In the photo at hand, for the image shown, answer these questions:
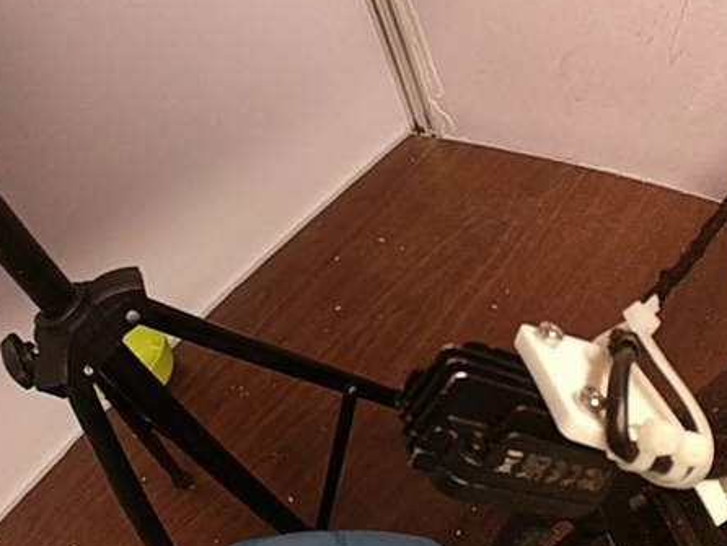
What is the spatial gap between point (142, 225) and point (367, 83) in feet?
1.291

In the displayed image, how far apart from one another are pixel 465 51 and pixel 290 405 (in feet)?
1.787

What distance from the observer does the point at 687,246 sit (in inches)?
19.63

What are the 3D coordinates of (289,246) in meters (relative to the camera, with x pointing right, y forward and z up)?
(-0.099, 0.728, 0.035)

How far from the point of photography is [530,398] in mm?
110

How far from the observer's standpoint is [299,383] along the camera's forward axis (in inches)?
21.41

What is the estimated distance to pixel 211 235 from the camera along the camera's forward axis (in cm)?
68.4

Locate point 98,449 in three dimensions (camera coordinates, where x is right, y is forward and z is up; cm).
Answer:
(-11.8, 21.6, -7.7)

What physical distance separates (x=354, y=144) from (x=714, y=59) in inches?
20.09

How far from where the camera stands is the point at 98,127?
55.0 centimetres

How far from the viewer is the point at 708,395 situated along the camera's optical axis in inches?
5.95

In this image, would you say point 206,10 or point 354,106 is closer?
point 206,10

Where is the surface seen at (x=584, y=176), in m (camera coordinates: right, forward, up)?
(0.270, 0.631, 0.120)

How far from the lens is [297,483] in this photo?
0.457 meters

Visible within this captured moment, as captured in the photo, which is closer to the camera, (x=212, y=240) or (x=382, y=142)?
(x=212, y=240)

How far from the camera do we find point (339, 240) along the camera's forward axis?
697 mm

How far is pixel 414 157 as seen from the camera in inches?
31.06

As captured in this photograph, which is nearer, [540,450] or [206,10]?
[540,450]

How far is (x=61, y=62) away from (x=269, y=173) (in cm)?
31.2

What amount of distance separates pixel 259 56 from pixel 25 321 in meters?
0.435

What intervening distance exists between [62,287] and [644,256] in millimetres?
510

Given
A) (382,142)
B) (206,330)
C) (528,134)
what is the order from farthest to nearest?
(382,142) > (528,134) > (206,330)

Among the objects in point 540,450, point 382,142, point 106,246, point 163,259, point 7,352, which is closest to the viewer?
point 540,450
